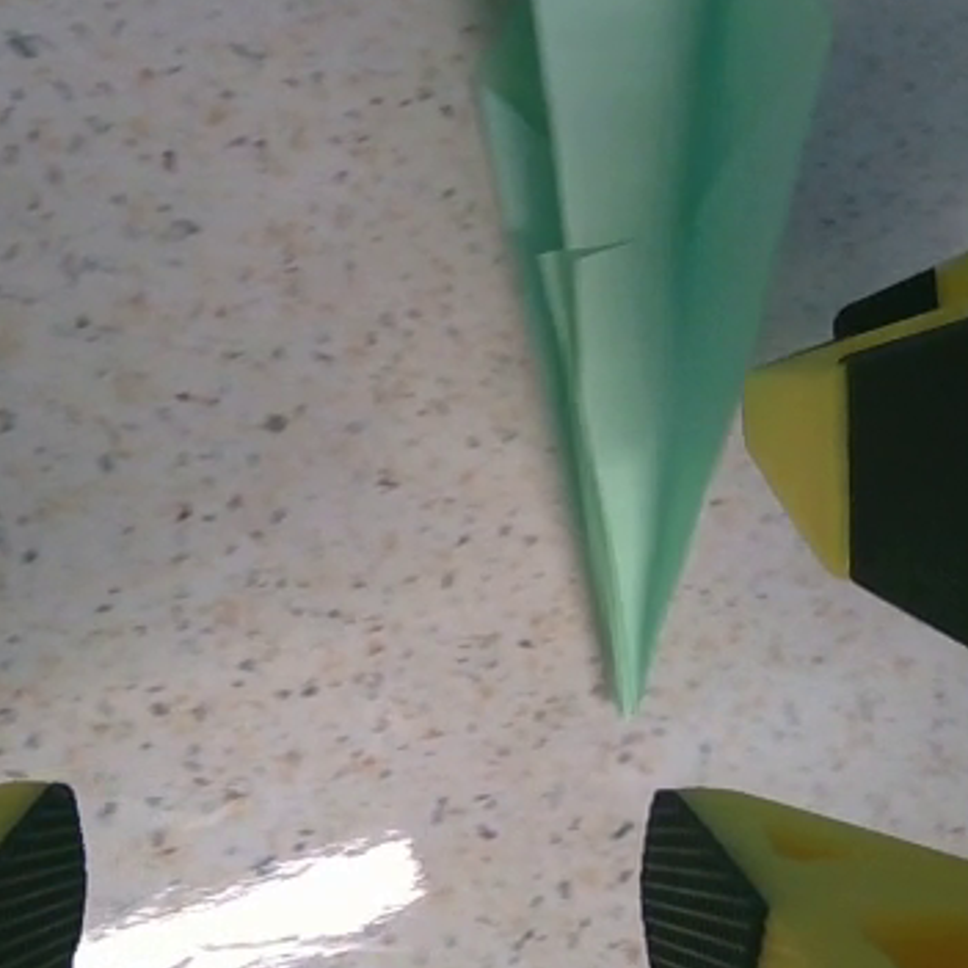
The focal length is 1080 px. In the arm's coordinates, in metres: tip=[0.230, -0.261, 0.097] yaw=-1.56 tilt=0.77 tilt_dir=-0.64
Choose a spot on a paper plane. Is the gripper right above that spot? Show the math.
Paper plane: at (666, 199)
Going straight down, the gripper lands at: (84, 718)
Gap right in the picture ~ 0.113 m
Gap up in the picture ~ 0.099 m
Picture right, in the arm's axes = (cos(yaw), sin(yaw)) = (cos(-1.56), sin(-1.56)) = (0.011, -1.000)
Picture up, in the arm's axes = (-sin(yaw), cos(yaw)) = (1.000, 0.011)
Move = gap right * picture right + gap up * picture up = 0.113 * (0.011, -1.000) + 0.099 * (1.000, 0.011) = (0.100, -0.112) m
Goal = tip + move = (0.230, -0.261) + (0.100, -0.112) = (0.330, -0.373) m
Distance to move = sqrt(0.100**2 + (-0.112)**2) = 0.150 m
Lined up (within 0.02 m)? 0.150 >= 0.02, so no
